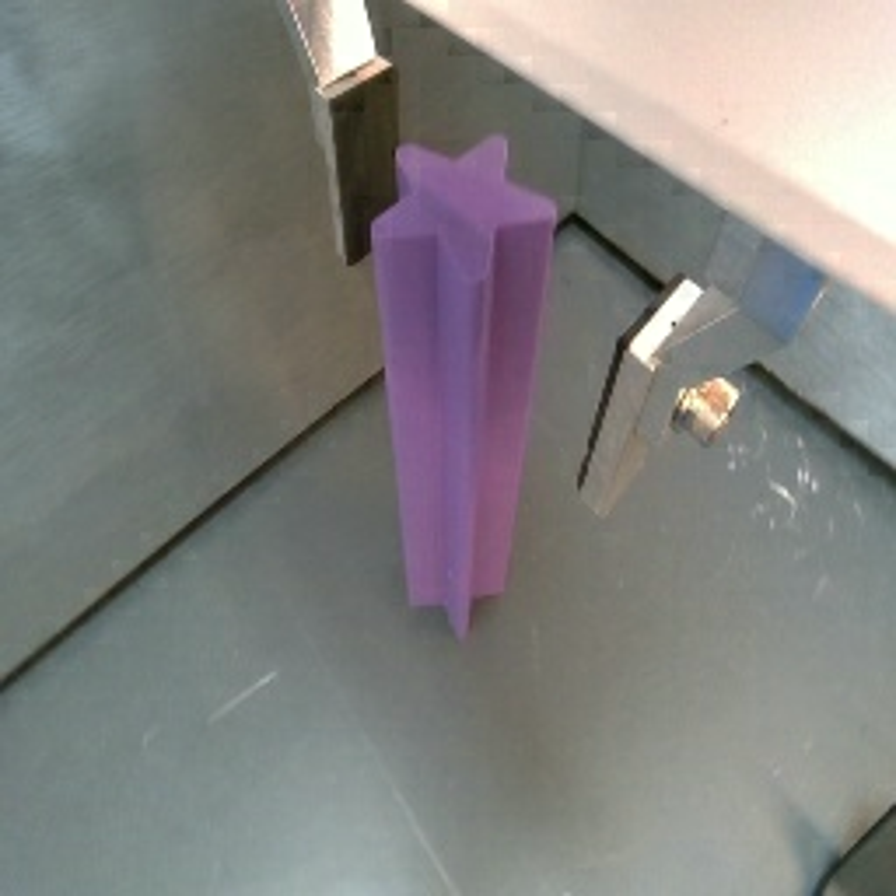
The width of the wide purple hexagonal post is 4cm.
From one end to the other, the wide purple hexagonal post is roughly 15cm.
By my estimate, the wide purple hexagonal post is 12cm from the camera.
